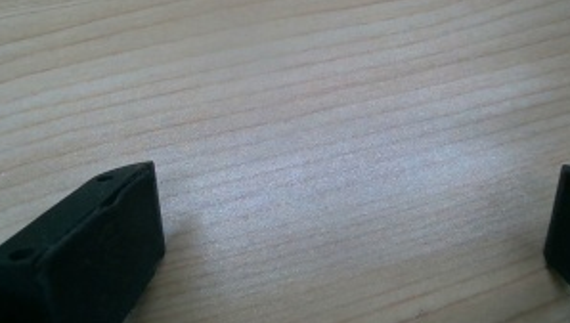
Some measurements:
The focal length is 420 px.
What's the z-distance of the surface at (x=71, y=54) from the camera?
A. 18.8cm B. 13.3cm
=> B
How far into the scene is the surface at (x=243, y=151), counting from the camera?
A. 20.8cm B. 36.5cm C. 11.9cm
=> C
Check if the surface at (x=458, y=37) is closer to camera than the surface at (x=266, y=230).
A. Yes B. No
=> B
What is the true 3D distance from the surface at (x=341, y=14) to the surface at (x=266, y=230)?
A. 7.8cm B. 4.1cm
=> A
